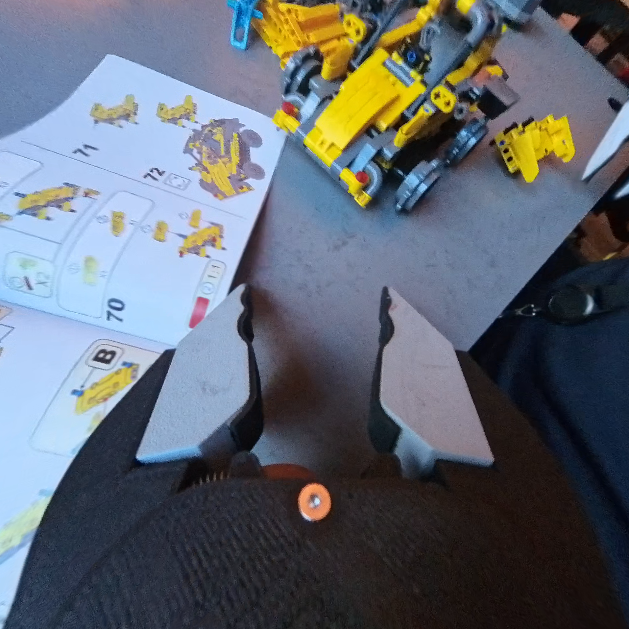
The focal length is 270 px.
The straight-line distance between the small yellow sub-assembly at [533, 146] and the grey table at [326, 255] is 0.241 meters.
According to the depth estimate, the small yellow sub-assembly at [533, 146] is 0.251 meters from the camera.
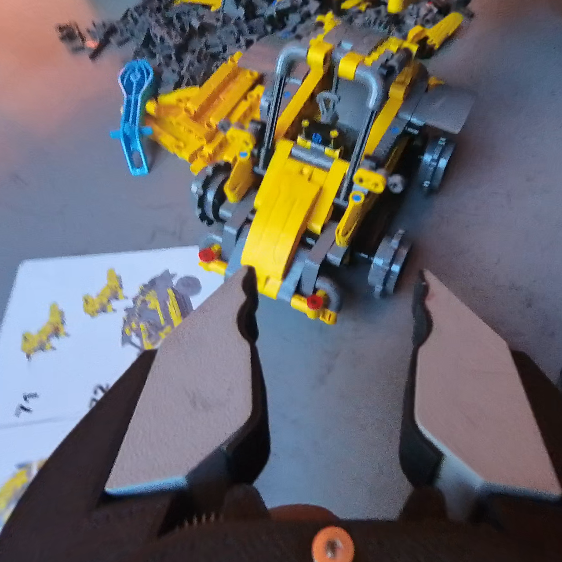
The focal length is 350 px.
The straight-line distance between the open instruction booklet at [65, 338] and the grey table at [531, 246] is 0.283 meters.
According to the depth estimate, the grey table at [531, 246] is 0.203 meters from the camera.
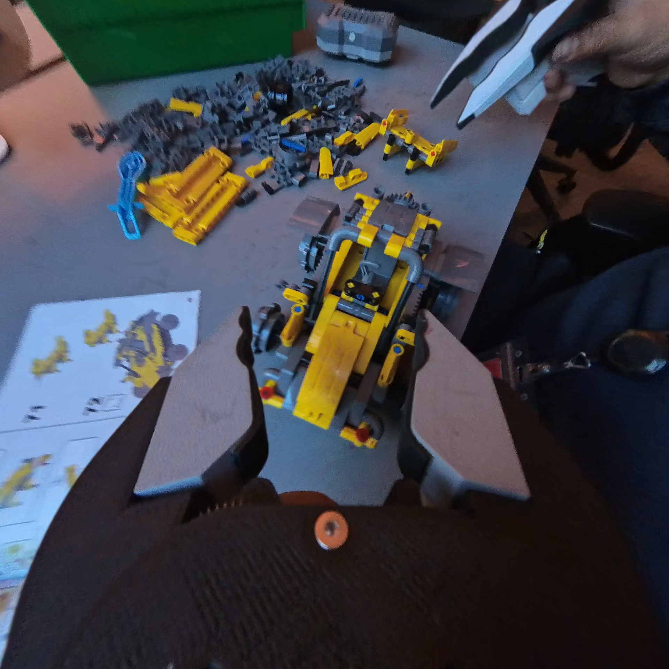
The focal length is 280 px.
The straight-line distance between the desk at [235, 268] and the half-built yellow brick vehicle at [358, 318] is 0.141 meters.
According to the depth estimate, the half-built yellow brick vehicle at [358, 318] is 0.164 meters from the camera.
